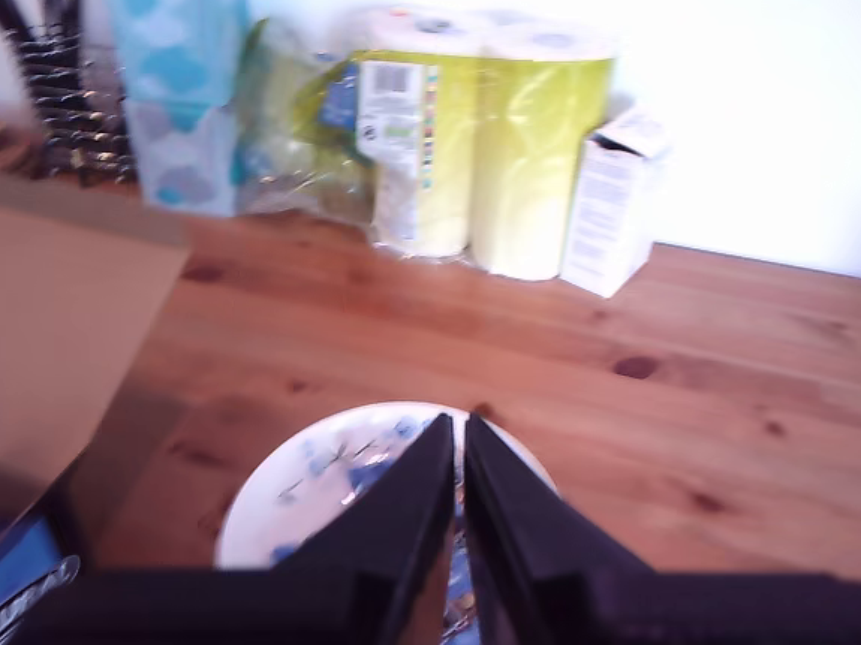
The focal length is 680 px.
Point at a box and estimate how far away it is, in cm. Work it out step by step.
Position in the image: (608, 244)
Edges: (600, 294), (632, 109)
Apparent size = sqrt((632 - 600)^2 + (294 - 109)^2) = 188 px
Real size ≈ 17.3 cm
Distance from the camera = focal length * real size / apparent size = 680 * 17.3 / 188 = 62.6 cm
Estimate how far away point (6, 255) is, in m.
0.394
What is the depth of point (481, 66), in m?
0.584
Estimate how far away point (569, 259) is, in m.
0.654
